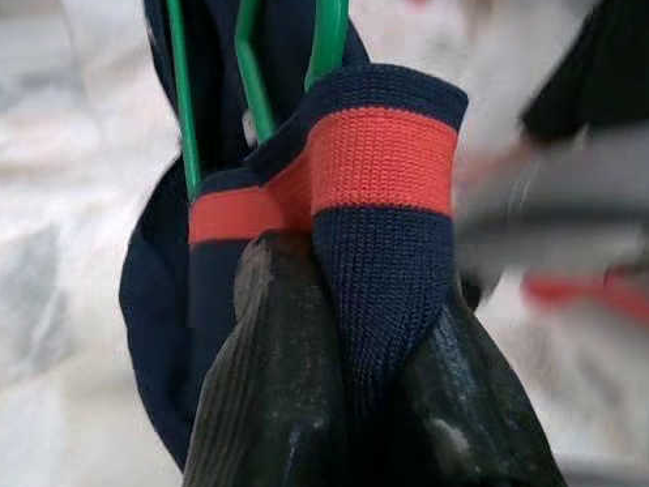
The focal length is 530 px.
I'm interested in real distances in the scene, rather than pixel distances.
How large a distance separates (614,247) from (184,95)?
0.301 metres

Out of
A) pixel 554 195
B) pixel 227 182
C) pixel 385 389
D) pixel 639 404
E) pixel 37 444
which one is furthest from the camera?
pixel 639 404

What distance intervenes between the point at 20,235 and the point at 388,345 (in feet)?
3.307

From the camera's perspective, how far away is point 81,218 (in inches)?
36.72

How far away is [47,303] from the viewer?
872mm

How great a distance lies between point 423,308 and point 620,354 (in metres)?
1.053

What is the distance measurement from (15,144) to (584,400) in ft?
3.714

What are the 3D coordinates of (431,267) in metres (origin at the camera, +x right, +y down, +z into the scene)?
(0.013, 0.003, 0.066)

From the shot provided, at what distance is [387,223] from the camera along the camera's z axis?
0.217 feet

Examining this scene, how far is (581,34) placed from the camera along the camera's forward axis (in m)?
0.739

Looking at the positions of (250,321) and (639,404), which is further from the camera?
(639,404)

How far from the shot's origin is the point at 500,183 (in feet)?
1.408

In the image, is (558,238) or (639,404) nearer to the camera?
(558,238)

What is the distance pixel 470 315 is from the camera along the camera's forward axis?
0.218 feet

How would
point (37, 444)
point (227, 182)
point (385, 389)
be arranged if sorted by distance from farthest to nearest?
point (37, 444)
point (227, 182)
point (385, 389)

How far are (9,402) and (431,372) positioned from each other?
936 millimetres

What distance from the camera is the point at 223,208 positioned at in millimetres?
126

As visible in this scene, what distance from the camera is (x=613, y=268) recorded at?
0.377 metres

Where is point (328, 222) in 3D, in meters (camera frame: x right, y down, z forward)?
(0.001, -0.003, 0.070)

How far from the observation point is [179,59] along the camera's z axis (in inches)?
7.67

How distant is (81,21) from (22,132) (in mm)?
297

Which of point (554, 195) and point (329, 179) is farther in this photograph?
point (554, 195)

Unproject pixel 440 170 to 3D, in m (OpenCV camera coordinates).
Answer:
(0.016, -0.010, 0.071)
